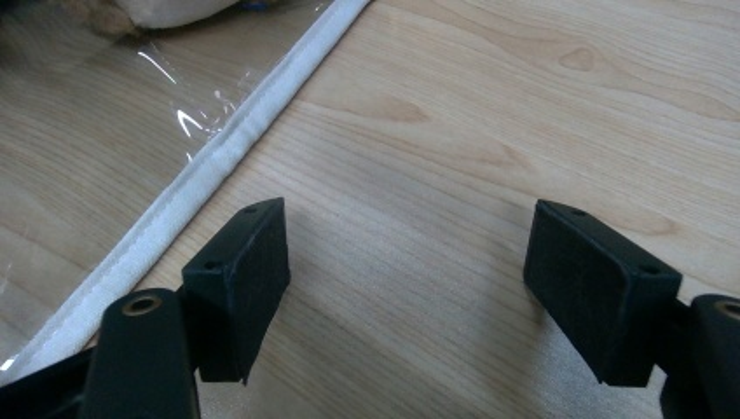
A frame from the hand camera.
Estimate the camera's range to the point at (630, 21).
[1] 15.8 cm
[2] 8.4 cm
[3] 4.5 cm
1
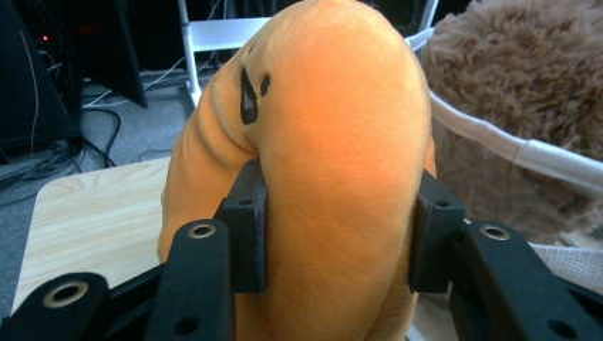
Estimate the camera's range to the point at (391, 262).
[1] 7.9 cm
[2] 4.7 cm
1
